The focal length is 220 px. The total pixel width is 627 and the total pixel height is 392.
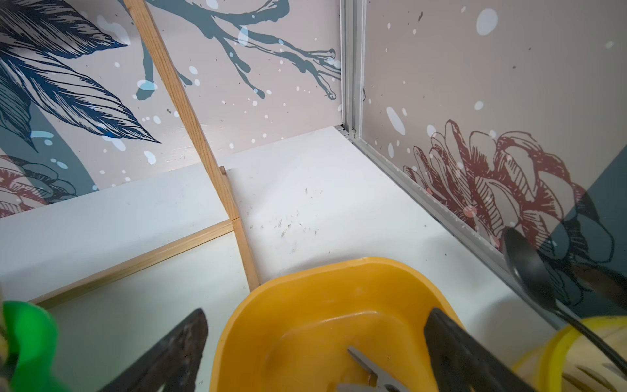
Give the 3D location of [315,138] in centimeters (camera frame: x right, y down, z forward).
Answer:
(0.2, -11.5, 49.5)

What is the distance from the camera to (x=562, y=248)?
238mm

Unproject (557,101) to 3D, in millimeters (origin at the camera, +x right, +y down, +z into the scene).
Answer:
(231, -82, 208)

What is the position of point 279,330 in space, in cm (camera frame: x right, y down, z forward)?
(-3.2, 11.5, 19.9)

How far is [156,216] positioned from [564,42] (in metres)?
0.524

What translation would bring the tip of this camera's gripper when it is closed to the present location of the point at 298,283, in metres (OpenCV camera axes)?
(-0.014, 0.018, 0.085)

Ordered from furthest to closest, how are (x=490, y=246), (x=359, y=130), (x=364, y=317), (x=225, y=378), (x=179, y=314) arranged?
1. (x=359, y=130)
2. (x=490, y=246)
3. (x=179, y=314)
4. (x=364, y=317)
5. (x=225, y=378)

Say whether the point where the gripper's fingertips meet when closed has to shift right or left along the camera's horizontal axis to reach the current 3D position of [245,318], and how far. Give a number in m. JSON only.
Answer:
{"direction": "left", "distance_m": 0.053}

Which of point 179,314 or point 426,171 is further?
point 426,171

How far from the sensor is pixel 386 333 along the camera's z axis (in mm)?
198

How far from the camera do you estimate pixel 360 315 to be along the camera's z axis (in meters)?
0.210

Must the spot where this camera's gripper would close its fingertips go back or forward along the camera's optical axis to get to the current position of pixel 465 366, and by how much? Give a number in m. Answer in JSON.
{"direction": "back", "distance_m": 0.028}

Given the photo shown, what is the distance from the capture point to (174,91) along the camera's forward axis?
7.62 inches

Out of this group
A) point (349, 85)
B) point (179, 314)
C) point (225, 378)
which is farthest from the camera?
point (349, 85)

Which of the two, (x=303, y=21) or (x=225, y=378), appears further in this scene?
(x=303, y=21)

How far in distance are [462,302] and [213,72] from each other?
0.529 metres

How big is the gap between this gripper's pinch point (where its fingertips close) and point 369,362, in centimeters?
12.0

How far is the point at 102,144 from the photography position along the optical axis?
0.429m

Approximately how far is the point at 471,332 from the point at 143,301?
1.102 ft

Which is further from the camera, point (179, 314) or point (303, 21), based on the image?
point (303, 21)

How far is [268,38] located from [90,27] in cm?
28.7

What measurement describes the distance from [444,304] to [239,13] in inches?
20.50

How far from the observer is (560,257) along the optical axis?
0.793ft

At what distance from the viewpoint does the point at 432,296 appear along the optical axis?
0.532ft

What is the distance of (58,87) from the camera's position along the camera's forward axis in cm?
37.1

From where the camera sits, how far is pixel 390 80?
0.415 metres

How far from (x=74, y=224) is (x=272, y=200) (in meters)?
0.324
